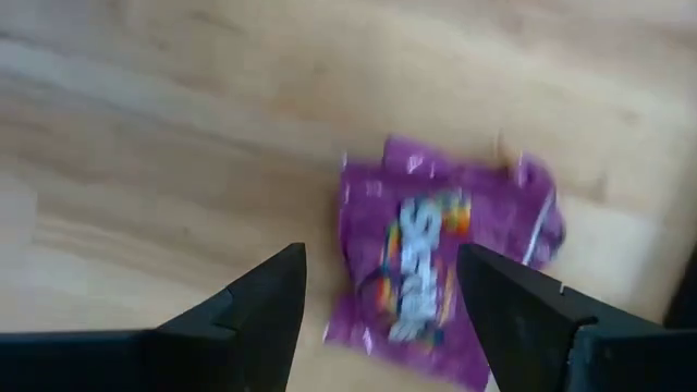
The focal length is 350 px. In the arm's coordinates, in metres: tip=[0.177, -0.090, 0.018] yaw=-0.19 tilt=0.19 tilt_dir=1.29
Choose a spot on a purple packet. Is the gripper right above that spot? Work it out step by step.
Purple packet: pixel (442, 261)
Where the gripper would land: (384, 241)
Gap right in the picture ≈ 0.021 m
Gap up in the picture ≈ -0.007 m
Picture right, in the arm's axes = (cos(yaw), sin(yaw)) = (cos(-0.19), sin(-0.19)) = (0.982, -0.189)
Picture up, in the arm's axes = (-sin(yaw), cos(yaw)) = (0.189, 0.982)
Move = gap right × picture right + gap up × picture up = 0.021 × (0.982, -0.189) + (-0.007) × (0.189, 0.982) = (0.019, -0.011) m
Goal = tip + move = (0.177, -0.090) + (0.019, -0.011) = (0.196, -0.101) m
Length of the move = √(0.019² + (-0.011)²) = 0.022 m
Lined up (within 0.02 m)? 0.022 ≥ 0.02, so no
